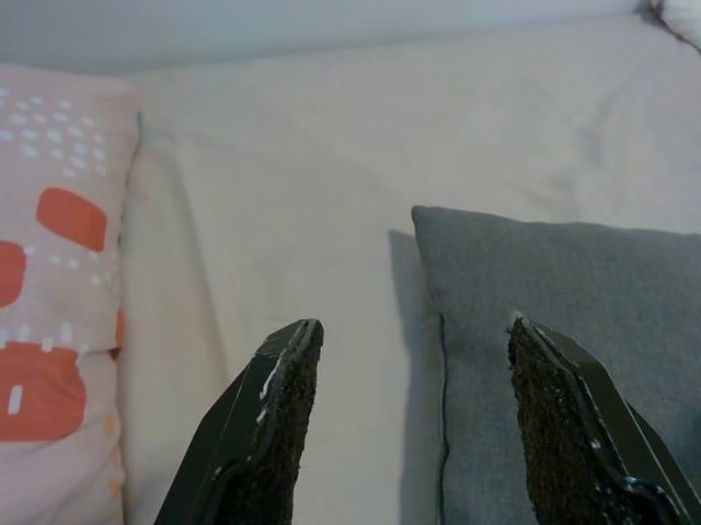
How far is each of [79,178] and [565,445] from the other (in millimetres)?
449

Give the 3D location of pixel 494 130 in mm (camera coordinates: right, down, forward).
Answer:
(193, -183, 618)

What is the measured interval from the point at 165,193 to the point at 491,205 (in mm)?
373

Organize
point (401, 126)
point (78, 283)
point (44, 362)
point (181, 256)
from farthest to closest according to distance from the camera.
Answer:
point (401, 126), point (181, 256), point (78, 283), point (44, 362)

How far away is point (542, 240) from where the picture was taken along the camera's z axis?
0.367 meters

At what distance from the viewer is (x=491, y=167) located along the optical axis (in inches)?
22.36

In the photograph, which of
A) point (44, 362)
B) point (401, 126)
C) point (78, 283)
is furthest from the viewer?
point (401, 126)

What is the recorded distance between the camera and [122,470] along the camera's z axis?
33.3 cm

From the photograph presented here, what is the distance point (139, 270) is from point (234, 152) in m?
0.195

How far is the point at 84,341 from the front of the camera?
0.332 meters

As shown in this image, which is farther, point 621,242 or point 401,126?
point 401,126

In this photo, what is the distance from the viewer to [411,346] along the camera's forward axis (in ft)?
1.348

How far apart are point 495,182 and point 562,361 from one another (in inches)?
19.60

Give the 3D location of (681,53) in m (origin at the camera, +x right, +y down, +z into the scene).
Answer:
(0.570, -0.369, 0.788)

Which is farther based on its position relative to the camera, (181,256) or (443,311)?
(181,256)

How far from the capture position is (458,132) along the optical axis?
61.0 cm

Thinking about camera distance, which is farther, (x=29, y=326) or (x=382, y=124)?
(x=382, y=124)

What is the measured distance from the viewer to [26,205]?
356 mm

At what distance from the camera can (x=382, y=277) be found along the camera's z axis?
456 millimetres

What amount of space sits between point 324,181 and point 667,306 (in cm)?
36.0

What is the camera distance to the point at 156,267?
454mm

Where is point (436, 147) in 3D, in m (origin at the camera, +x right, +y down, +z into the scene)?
(0.108, -0.153, 0.589)

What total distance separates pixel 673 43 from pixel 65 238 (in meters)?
0.989
